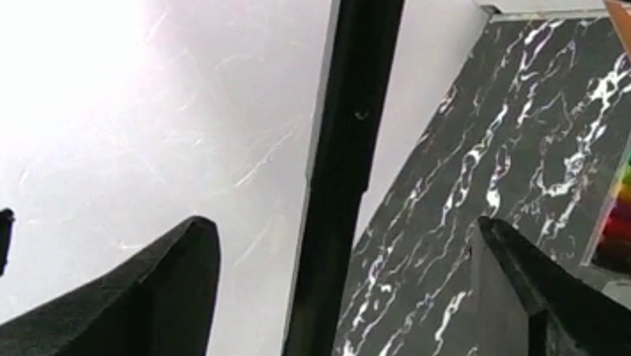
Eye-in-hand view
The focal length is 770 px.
Operator: Distance from the spot at pixel <624, 317> to the spot at pixel <23, 112>?
A) 117.0cm
B) 177.2cm
C) 77.2cm
D) 268.5cm
Robot: C
Operator: Answer this for the image: the spot at pixel <318, 213> closer to the camera than the spot at pixel <23, 112>?
A) Yes
B) No
Robot: A
Operator: How far does the spot at pixel <624, 317> lie from the point of view of this shot?
A) 22.3cm
B) 14.3cm
C) 9.2cm
D) 34.8cm
Robot: C
